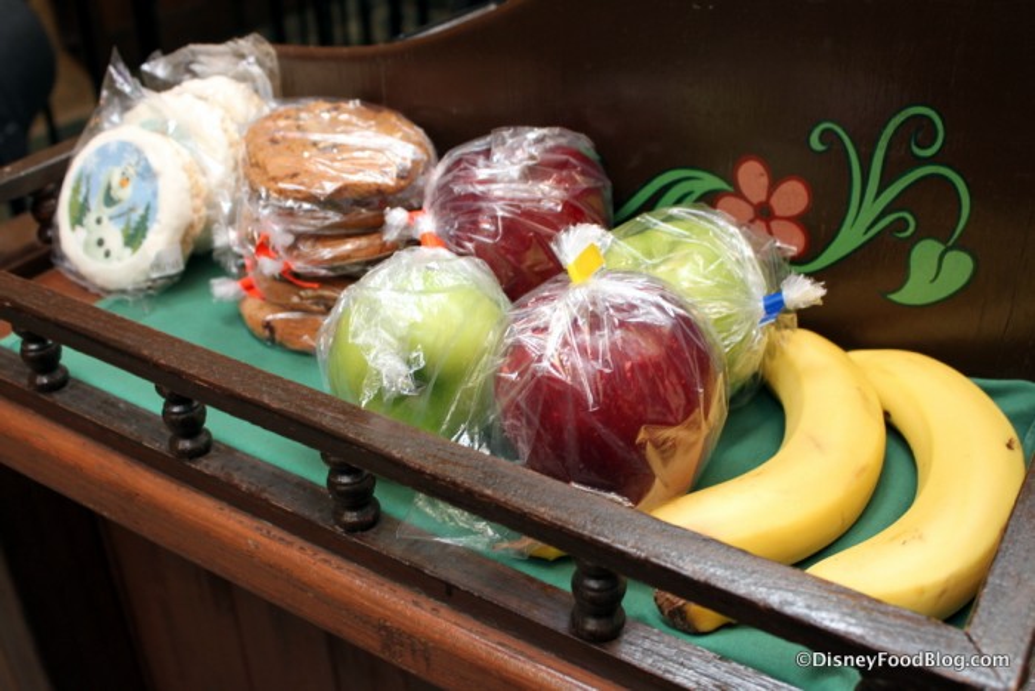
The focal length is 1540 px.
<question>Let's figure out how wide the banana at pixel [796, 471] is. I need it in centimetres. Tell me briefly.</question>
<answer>Maybe 4.3 cm.</answer>
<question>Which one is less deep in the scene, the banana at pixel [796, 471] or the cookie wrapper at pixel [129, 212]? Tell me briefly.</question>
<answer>The banana is closer to the camera.</answer>
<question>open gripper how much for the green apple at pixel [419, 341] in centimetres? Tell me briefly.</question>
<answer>My estimate is 7.4 cm.</answer>
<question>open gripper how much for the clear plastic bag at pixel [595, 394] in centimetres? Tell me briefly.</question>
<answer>About 9.6 cm, judging by the image.</answer>
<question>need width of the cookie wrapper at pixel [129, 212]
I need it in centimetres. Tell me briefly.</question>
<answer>My estimate is 8.7 cm.</answer>
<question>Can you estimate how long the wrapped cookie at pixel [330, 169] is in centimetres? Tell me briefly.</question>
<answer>Around 9.3 cm long.</answer>
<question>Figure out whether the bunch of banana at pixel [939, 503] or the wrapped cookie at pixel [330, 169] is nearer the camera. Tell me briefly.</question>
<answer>Looks like the bunch of banana.</answer>
